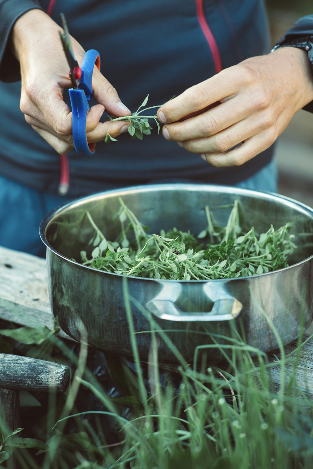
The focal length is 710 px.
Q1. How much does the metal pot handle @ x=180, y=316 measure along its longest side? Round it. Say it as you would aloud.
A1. three inches

